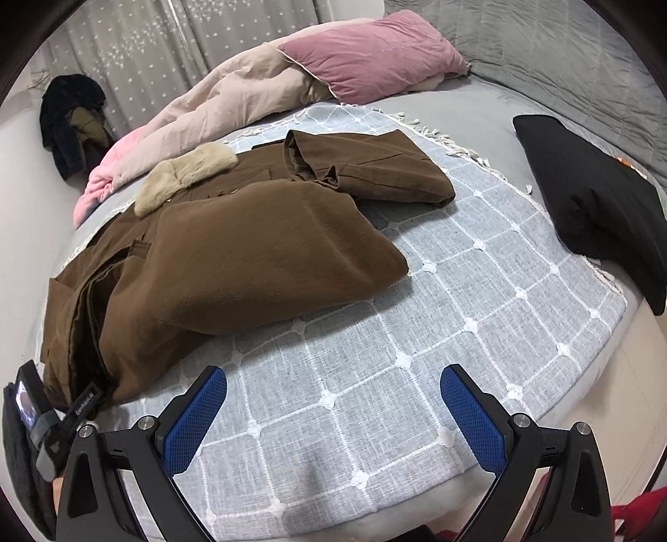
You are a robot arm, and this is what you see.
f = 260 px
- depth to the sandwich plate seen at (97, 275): not visible
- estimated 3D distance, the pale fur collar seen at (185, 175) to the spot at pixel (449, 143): 53.6 centimetres
